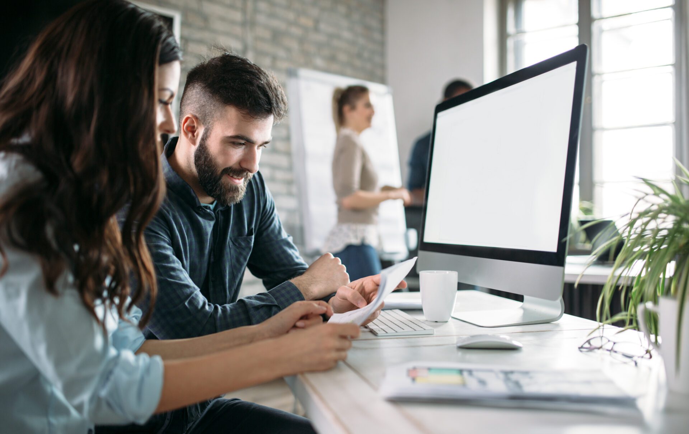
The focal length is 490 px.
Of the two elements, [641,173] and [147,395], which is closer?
[147,395]

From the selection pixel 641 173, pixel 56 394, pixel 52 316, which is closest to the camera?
pixel 52 316

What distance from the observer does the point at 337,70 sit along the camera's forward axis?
12.6 ft

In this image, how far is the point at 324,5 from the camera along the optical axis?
3789 mm

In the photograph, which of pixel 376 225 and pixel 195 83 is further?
pixel 376 225

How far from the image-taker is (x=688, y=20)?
3.03m

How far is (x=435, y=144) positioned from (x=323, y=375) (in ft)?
2.52

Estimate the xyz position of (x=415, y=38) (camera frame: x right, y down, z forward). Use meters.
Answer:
(0.58, -1.47, 4.04)

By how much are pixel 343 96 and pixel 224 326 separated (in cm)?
203

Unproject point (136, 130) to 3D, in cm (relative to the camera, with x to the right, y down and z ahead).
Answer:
(-28, -12, 67)

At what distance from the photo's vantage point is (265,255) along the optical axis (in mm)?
1354

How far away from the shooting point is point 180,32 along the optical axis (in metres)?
2.92

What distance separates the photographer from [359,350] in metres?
0.77

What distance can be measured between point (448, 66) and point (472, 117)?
117 inches

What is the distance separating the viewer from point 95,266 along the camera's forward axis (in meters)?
0.60

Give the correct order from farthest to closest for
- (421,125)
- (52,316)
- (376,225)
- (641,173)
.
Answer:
(421,125) > (641,173) > (376,225) > (52,316)

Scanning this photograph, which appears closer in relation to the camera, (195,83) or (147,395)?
(147,395)

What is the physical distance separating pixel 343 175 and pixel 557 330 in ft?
5.91

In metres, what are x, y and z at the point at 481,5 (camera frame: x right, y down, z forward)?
(1.03, -1.59, 3.68)

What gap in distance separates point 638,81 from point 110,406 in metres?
3.64

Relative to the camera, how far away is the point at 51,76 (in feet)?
2.11

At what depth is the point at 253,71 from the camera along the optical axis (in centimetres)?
127

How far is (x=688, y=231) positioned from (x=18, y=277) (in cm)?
77
